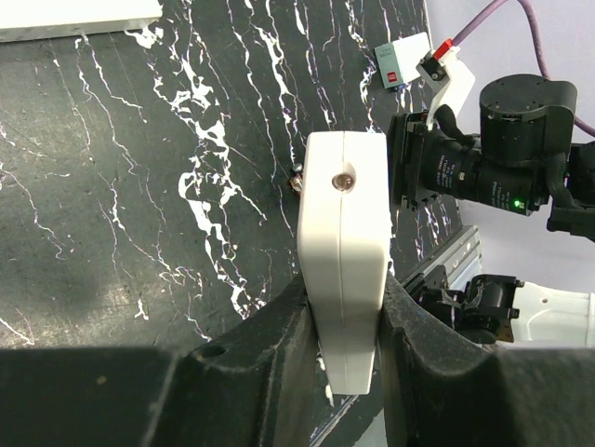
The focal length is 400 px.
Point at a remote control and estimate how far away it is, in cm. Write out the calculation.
Location: (343, 233)
Endpoints: (300, 263), (387, 263)
Size in the image = 387 − 300 = 87 px
Actual size ≈ 1.9 cm
Depth = focal length × actual size ÷ size in the image = 400 × 1.9 ÷ 87 = 8.7 cm
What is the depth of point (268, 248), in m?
0.38
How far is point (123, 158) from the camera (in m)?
0.27
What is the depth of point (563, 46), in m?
0.64
